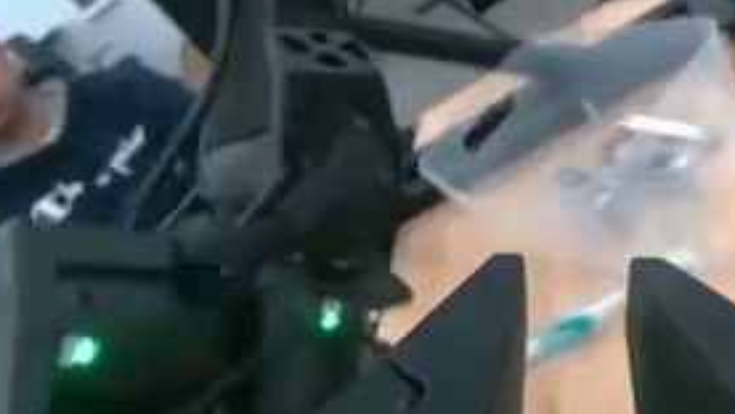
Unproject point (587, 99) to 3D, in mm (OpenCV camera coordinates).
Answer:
(166, -80, 628)

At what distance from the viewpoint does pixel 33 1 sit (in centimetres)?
456.4

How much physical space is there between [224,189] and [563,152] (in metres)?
0.355

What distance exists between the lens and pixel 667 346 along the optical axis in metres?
0.084

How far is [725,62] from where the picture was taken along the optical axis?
18.08 inches

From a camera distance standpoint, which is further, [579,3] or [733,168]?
[579,3]

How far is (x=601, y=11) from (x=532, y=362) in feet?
1.330

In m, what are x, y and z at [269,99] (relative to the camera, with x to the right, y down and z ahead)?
(-0.034, -0.039, 0.320)

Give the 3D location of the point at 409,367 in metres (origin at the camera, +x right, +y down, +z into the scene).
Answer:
(0.004, 0.014, 0.075)

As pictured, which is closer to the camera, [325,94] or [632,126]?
[325,94]

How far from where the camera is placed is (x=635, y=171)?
482mm

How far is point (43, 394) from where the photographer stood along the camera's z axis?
26.5 centimetres

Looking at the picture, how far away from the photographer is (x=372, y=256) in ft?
1.125

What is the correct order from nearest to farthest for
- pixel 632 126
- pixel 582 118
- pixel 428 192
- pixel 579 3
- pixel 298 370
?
pixel 298 370 → pixel 632 126 → pixel 582 118 → pixel 428 192 → pixel 579 3

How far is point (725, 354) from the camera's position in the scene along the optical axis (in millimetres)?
73

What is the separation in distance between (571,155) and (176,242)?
380 mm

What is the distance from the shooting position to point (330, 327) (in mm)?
313

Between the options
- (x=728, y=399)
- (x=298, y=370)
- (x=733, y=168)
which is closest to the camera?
(x=728, y=399)

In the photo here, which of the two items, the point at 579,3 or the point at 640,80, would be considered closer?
the point at 640,80

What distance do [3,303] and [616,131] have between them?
17.29 inches

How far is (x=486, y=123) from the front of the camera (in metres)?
0.632

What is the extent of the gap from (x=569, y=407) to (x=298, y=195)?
0.221m

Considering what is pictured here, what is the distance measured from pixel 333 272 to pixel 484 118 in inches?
13.32
